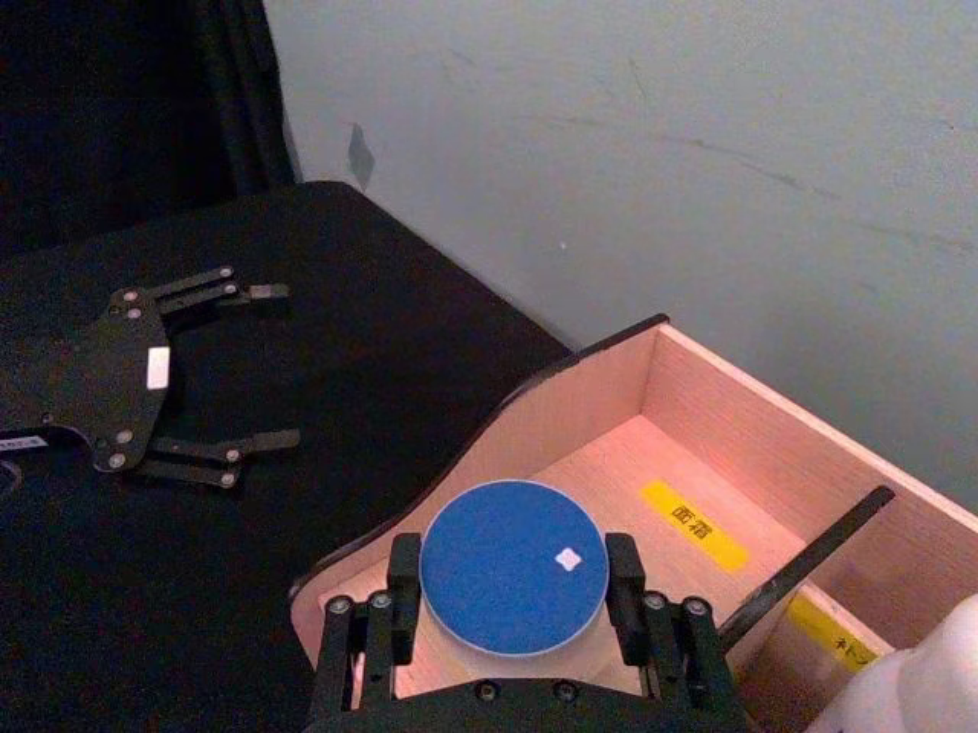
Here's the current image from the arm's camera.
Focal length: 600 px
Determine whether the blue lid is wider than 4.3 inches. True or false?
False
